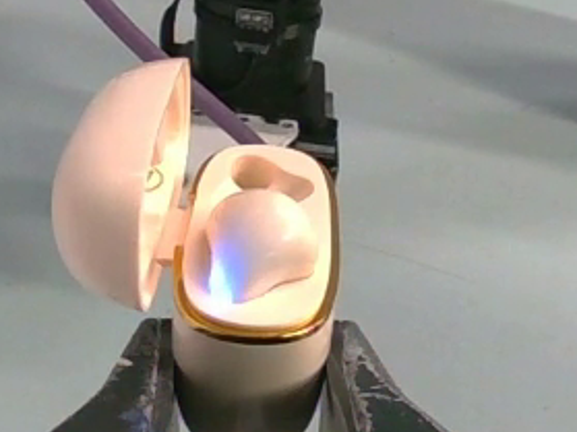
Q1. Could you estimate how far the point at 402,178 is from the camera?
A1. It's about 556 millimeters away.

Q2. Could you estimate how far the point at 114,120 is from the camera?
A2. It's about 118 millimeters away.

Q3. Could you estimate how far the point at 321,321 is from the camera?
A3. It's about 117 millimeters away.

Q4. Could you estimate how far the point at 94,251 is from the camera?
A4. It's about 113 millimeters away.

Q5. Could you estimate how far the point at 209,238 is from the camera?
A5. It's about 118 millimeters away.

Q6. Could you estimate how far the point at 420,211 is from the camera?
A6. It's about 543 millimeters away.

Q7. Along the viewing direction, how far away is the point at 383,416?
A7. 99 millimeters or so.

